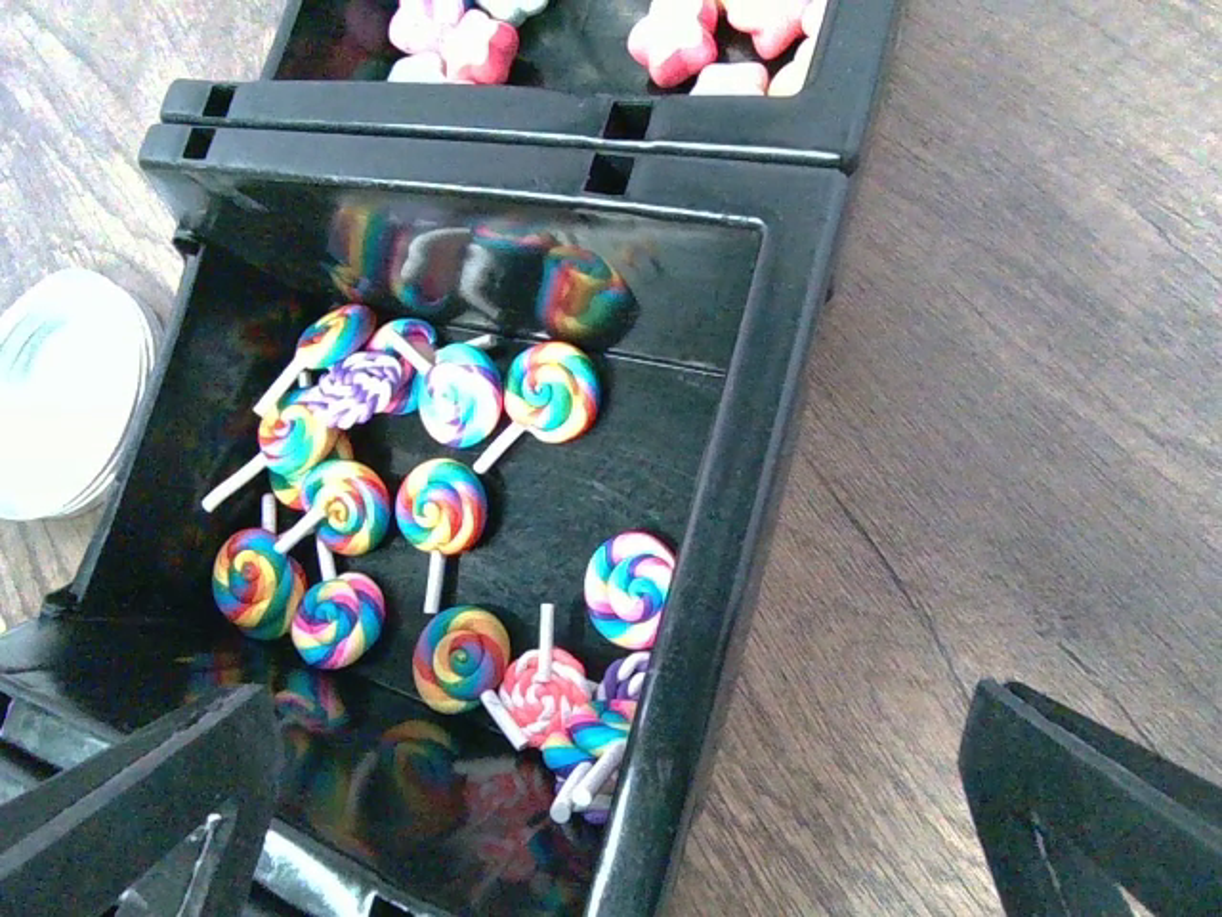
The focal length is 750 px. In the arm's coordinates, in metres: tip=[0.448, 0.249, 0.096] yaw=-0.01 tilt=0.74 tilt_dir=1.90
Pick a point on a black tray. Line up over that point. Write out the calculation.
Black tray: at (569, 67)
Going straight down, the gripper lands at: (621, 727)
Gap right in the image ~ -0.037 m
Gap up in the image ~ 0.173 m
Image right, in the arm's axes = (cos(yaw), sin(yaw)) = (cos(-0.01), sin(-0.01)) = (1.000, -0.010)
Image up, in the arm's axes = (-sin(yaw), cos(yaw)) = (0.010, 1.000)
Move = gap right * image right + gap up * image up = -0.037 * (1.000, -0.010) + 0.173 * (0.010, 1.000) = (-0.035, 0.173) m
Target = tip + move = (0.448, 0.249) + (-0.035, 0.173) = (0.413, 0.422) m
Length of the move = sqrt((-0.035)**2 + 0.173**2) = 0.177 m
Lined up before the move (within 0.02 m)? 0.177 >= 0.02, so no
